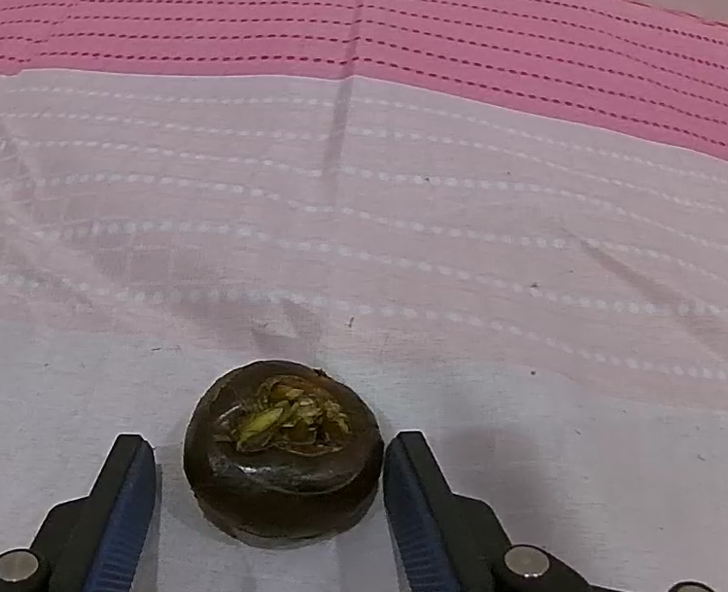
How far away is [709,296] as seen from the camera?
168 mm

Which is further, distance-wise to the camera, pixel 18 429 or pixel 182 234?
pixel 182 234

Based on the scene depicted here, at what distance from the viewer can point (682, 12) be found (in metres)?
0.315

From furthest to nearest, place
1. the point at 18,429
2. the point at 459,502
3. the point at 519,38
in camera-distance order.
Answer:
1. the point at 519,38
2. the point at 18,429
3. the point at 459,502

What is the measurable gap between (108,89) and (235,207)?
0.296ft

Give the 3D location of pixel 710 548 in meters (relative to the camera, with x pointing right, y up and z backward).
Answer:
(0.085, -0.059, -0.117)

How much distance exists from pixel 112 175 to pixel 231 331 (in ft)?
0.244

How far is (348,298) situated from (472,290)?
34 mm

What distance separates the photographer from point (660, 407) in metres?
0.140

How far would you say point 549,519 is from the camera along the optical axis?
11.9 centimetres

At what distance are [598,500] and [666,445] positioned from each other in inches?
1.04

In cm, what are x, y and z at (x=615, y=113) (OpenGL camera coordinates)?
(10.8, 7.5, -22.9)

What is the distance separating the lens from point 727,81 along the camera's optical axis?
10.51 inches

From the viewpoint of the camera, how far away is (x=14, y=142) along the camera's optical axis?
183 mm

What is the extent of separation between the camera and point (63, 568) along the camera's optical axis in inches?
2.78

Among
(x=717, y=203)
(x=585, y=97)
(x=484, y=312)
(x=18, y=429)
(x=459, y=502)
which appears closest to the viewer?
(x=459, y=502)

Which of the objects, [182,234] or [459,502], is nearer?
[459,502]

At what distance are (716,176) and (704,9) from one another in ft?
0.619

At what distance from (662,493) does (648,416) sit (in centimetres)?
2.1

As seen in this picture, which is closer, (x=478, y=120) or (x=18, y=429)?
(x=18, y=429)

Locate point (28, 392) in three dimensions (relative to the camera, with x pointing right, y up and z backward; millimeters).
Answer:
(-79, -23, -125)

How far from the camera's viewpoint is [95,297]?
0.475 feet

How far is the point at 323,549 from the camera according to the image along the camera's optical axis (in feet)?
0.365
